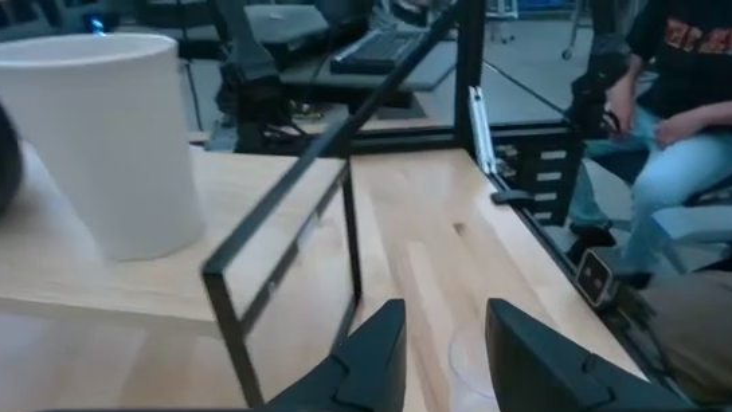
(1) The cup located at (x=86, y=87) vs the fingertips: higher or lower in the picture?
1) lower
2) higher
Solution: 2
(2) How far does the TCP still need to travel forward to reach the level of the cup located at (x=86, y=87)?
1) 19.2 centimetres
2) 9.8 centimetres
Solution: 2
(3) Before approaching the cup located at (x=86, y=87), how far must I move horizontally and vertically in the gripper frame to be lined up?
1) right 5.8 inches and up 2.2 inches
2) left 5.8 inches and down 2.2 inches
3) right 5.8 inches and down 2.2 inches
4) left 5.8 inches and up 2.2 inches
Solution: 4
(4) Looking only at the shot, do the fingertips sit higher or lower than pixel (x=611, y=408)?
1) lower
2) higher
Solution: 2
